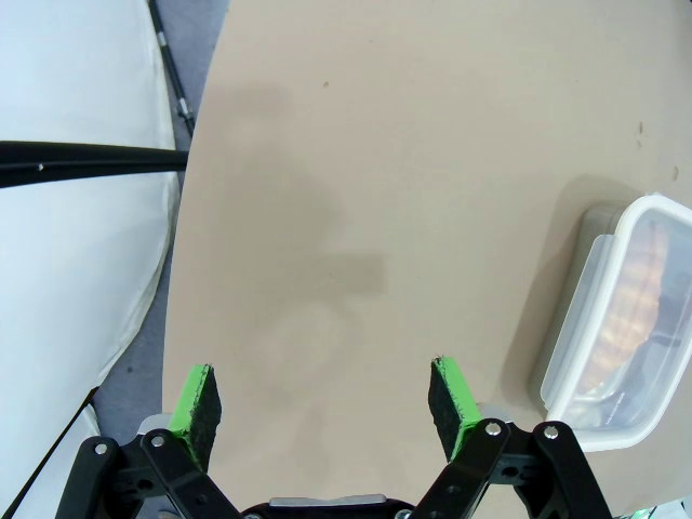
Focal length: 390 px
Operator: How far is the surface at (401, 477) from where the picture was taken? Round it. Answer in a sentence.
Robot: It's roughly 31cm from the lens.
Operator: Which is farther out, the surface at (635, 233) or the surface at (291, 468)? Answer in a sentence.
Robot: The surface at (291, 468), it's more distant.
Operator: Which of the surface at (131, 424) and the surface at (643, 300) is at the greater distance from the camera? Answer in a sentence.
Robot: The surface at (131, 424) is more distant.
